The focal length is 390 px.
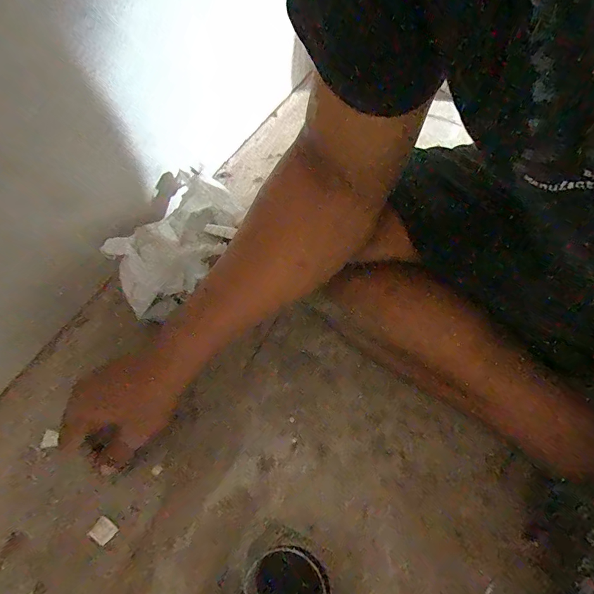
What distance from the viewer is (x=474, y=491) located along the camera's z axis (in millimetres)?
390

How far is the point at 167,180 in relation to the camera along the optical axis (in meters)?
0.532

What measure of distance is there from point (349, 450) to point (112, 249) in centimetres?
33.2

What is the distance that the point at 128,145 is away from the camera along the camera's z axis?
448mm

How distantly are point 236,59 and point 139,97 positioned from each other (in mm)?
203

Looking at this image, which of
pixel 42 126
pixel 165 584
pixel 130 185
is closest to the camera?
pixel 42 126

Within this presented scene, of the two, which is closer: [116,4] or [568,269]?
[116,4]

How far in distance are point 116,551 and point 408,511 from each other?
0.949ft

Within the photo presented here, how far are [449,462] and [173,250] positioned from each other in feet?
1.192

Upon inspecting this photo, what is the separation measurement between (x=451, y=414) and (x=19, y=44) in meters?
0.468

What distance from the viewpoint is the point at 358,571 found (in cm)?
38.0

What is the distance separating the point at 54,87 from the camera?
1.006 ft

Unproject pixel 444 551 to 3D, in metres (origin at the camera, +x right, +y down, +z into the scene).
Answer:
(0.141, 0.242, 0.374)

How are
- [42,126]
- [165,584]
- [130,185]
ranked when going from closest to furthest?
[42,126] → [165,584] → [130,185]

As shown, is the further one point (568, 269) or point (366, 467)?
point (366, 467)

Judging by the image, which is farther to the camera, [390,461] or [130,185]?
[130,185]

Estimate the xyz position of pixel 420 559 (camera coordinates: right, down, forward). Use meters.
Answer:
(0.118, 0.251, 0.376)

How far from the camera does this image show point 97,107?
0.375 m

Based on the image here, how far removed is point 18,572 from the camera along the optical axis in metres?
0.364

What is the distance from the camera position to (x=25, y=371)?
451 mm

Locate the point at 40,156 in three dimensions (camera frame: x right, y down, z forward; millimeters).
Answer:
(-228, -125, 350)

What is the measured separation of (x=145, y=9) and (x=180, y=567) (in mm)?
541

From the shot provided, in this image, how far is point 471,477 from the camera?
0.395m
